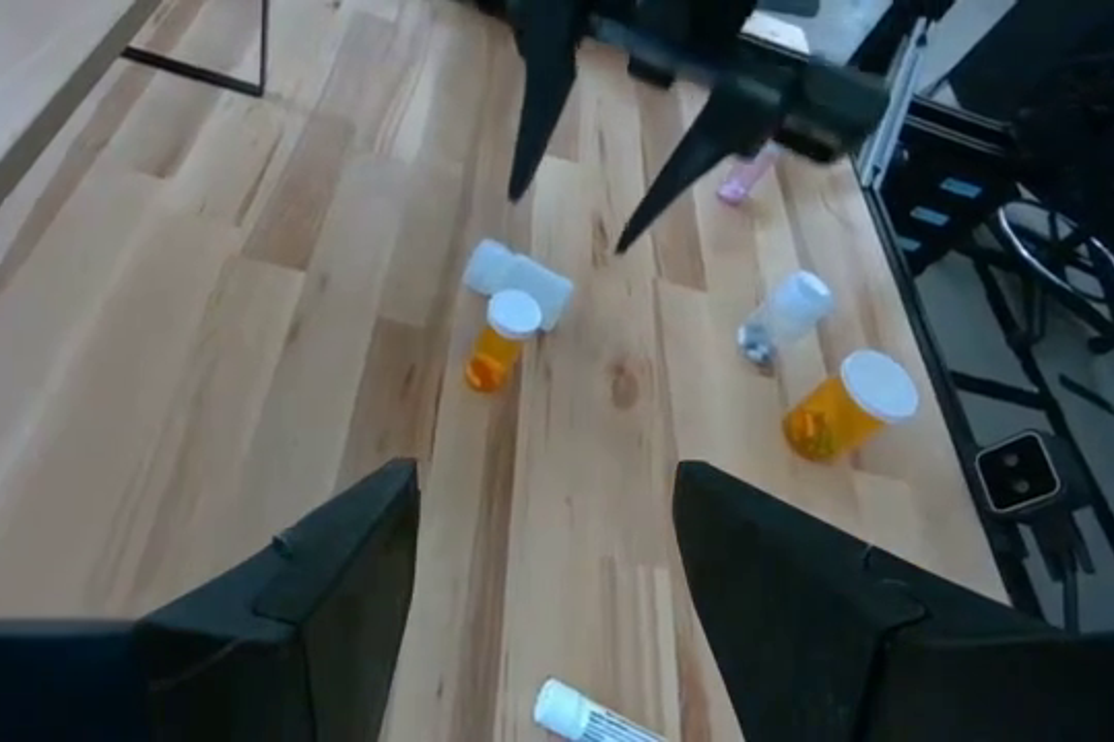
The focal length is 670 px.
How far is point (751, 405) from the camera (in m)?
0.428
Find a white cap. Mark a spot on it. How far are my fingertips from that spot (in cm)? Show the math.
Where the fingertips would meet: pixel (561, 494), depth ~ 11.0 cm
White cap: pixel (877, 382), depth ~ 37.4 cm
Forward = object depth - fingertip depth = 37.4 - 11.0 = 26.4 cm
Right of the fingertips ~ 20.3 cm
Down from the fingertips ~ -1.6 cm
Distance = sqrt(forward**2 + right**2 + down**2) = sqrt(26.4**2 + 20.3**2 + (-1.6)**2) = 33.3 cm
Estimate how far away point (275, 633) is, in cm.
5.6
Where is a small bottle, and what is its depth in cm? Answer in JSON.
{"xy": [510, 310], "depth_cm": 33.0}
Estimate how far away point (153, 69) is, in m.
0.439
